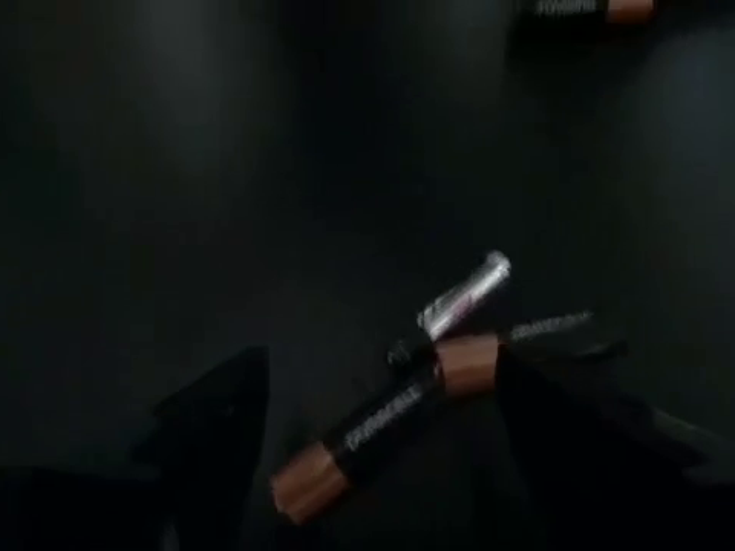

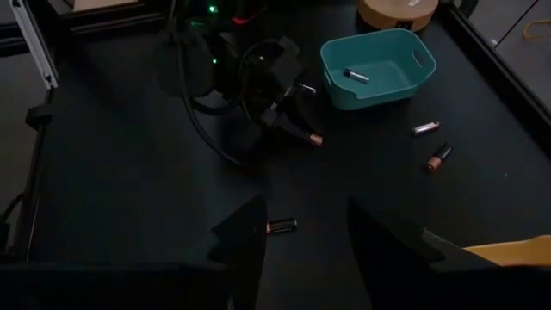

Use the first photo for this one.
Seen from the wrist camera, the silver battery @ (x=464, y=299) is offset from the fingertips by 0.03 metres to the right.
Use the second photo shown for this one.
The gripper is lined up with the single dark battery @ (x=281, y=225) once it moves 0.01 metres to the left and 0.15 metres down.
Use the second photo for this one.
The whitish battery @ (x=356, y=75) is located 0.40 metres from the end effector's fingertips.
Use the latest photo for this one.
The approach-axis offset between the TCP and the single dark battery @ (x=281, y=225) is 0.20 metres.
